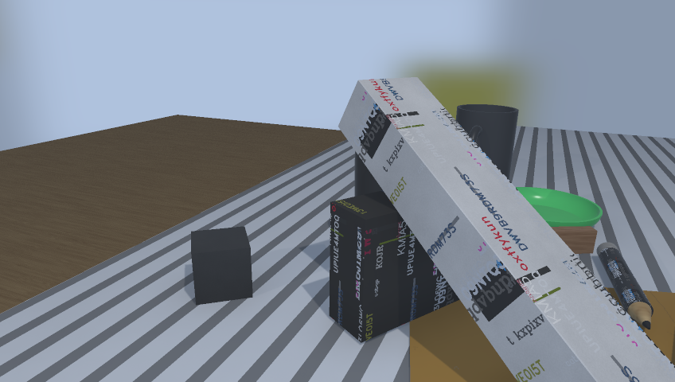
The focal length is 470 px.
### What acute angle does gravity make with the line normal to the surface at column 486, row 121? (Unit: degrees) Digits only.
90

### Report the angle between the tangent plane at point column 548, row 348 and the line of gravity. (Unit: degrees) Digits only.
0

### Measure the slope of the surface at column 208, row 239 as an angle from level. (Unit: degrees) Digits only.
0

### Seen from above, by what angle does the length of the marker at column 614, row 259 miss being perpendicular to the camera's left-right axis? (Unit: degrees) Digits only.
17

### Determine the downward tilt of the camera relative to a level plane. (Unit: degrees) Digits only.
18

